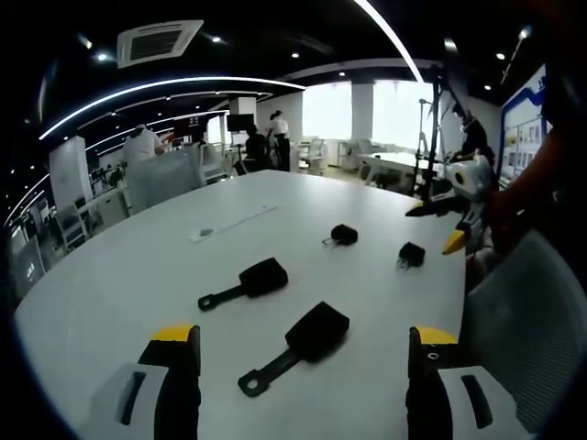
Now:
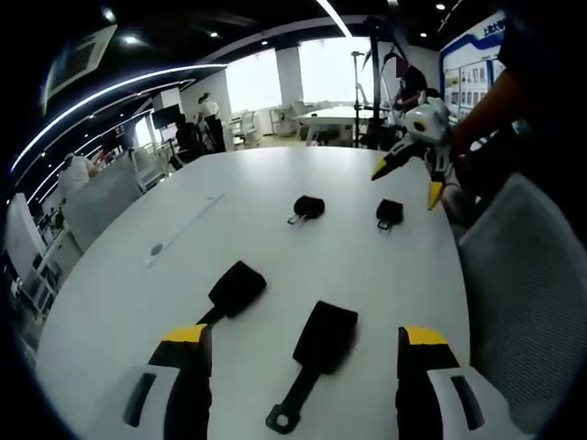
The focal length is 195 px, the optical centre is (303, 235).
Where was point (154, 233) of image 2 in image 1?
[206, 220]
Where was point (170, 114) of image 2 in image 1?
[243, 121]
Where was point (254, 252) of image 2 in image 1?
[287, 257]
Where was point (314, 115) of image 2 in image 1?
[377, 156]
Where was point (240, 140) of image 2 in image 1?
[305, 165]
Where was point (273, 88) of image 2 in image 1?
[345, 121]
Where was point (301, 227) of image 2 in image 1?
[332, 249]
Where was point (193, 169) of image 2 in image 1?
[255, 178]
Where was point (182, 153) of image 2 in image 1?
[247, 161]
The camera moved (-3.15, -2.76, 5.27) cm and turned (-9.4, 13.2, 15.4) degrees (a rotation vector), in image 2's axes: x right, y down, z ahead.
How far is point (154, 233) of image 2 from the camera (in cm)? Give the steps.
Same point in image 1: (206, 220)
Lens distortion: too large to triangulate
Depth ≈ 40.6 cm
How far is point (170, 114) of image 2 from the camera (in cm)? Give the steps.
Same point in image 1: (243, 121)
Lens distortion: too large to triangulate
Depth ≈ 232.2 cm
